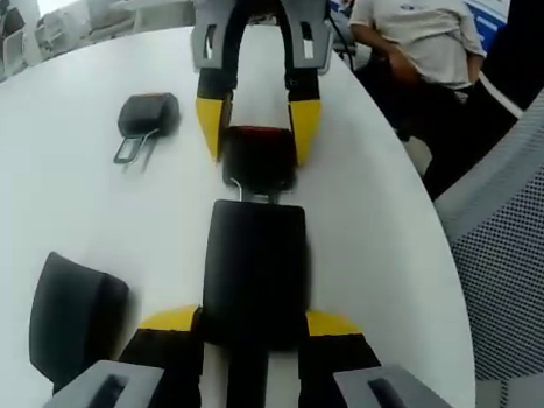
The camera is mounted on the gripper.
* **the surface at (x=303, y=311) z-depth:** 4.0 in
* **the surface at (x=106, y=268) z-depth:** 4.8 in
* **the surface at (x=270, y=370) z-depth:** 4.1 in
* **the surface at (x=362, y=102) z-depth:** 10.7 in
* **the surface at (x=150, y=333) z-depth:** 3.0 in
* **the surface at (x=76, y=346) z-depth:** 2.9 in
